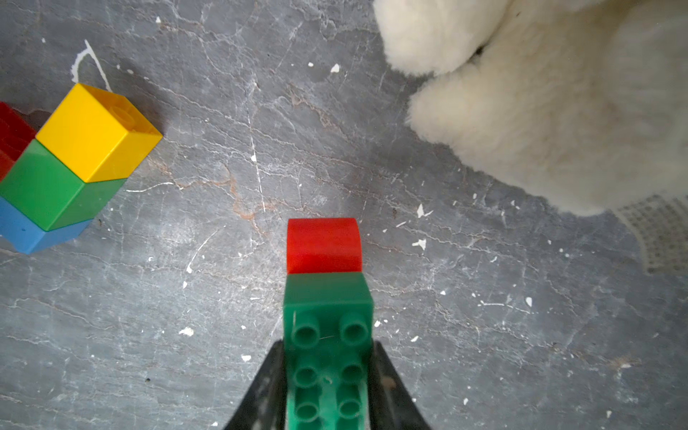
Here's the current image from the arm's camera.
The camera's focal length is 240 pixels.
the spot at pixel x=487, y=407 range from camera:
0.229 m
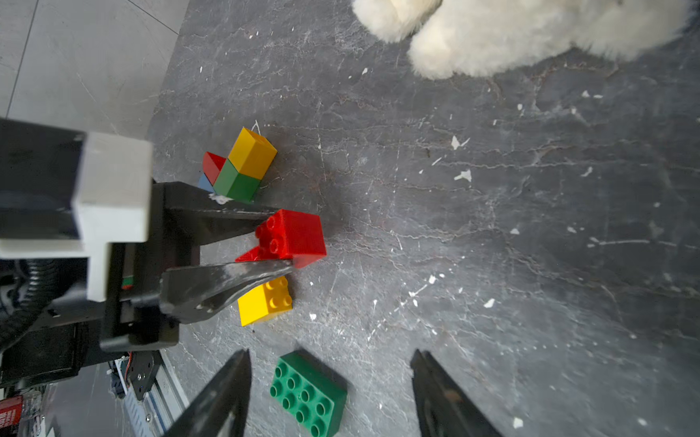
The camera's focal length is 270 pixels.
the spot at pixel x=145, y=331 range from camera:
0.147 m
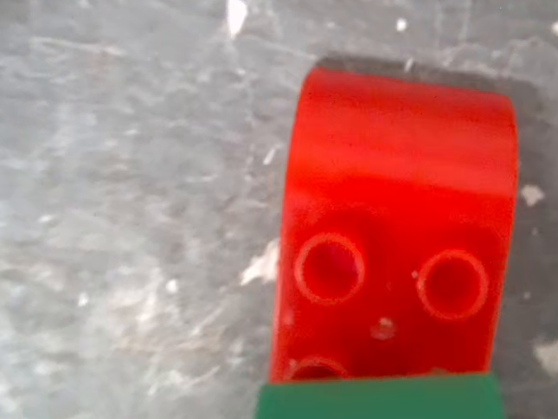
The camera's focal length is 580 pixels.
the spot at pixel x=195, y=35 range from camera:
0.097 m
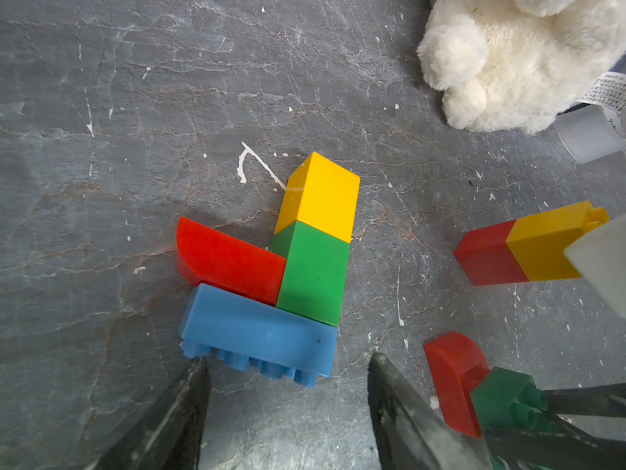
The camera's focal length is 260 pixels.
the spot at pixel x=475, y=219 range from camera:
0.257 m
